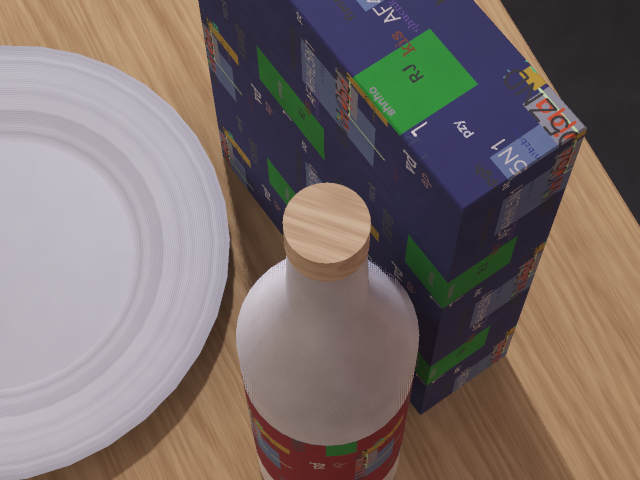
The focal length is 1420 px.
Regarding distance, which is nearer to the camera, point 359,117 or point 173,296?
point 359,117

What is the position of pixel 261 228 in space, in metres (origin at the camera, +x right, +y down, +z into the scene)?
(-0.033, -0.007, 0.812)

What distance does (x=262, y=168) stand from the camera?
75.8cm

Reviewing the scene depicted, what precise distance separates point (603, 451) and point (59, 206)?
33.2cm

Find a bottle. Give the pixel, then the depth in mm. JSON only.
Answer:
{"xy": [327, 348], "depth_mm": 544}

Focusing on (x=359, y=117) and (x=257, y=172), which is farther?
(x=257, y=172)

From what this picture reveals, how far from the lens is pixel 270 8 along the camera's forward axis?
0.58 metres

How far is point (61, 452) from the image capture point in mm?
744

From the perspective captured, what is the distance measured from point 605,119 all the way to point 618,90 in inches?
1.73

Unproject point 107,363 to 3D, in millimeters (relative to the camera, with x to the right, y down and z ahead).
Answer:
(-115, 67, 772)

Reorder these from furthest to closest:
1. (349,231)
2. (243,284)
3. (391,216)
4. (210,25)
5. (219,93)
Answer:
1. (243,284)
2. (219,93)
3. (210,25)
4. (391,216)
5. (349,231)

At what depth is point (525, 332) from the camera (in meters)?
0.79

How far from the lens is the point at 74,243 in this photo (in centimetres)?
80.5

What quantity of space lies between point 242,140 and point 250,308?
0.20 metres

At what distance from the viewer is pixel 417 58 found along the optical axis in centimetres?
54.4

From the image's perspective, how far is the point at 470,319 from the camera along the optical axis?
2.172 ft

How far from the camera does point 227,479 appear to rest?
2.478 feet

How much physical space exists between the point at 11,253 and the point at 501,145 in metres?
0.37
